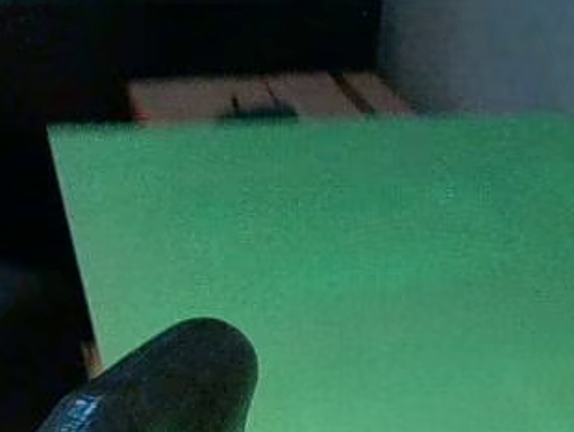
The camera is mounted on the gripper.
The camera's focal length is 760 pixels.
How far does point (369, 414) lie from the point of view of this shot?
Close to 34.9 cm.

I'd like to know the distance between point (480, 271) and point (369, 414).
I get 15.2 cm.

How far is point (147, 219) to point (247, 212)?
Roughly 6.2 cm in a straight line.

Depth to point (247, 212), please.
Around 49.5 cm.

